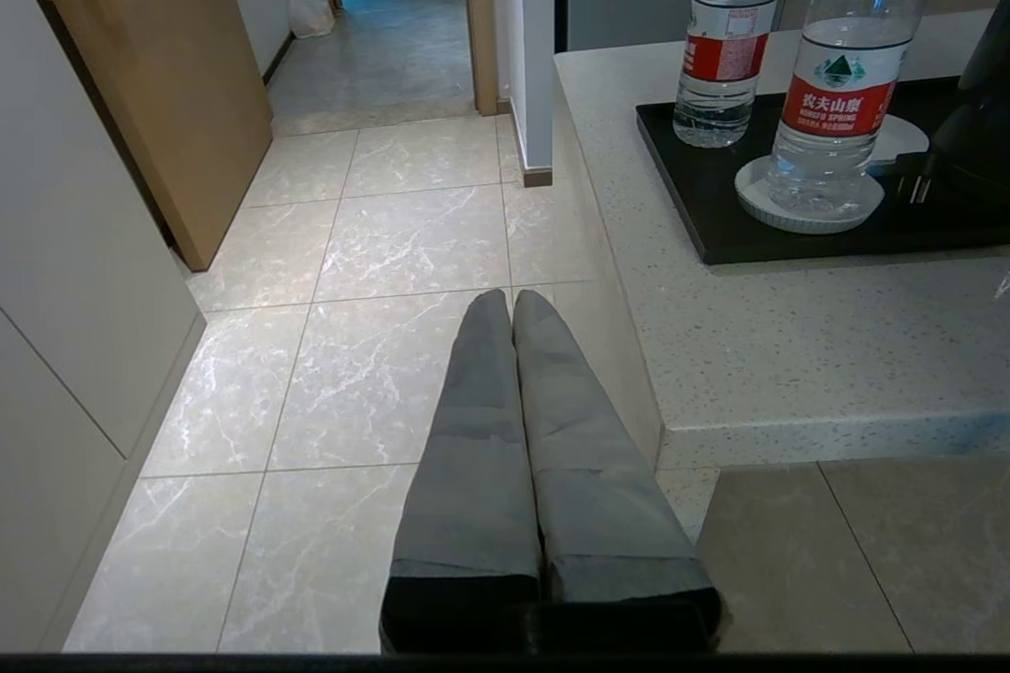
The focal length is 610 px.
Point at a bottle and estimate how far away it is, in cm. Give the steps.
Location: (728, 29)
Endpoints: (683, 65), (757, 76)
Apparent size = √((757 - 683)² + (76 - 65)²) = 75 px
Actual size ≈ 6.1 cm
Distance from the camera = focal length · actual size / apparent size = 610 · 6.1 / 75 = 49.6 cm
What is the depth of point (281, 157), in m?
2.76
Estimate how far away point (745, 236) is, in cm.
45.9
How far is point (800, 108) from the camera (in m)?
0.43
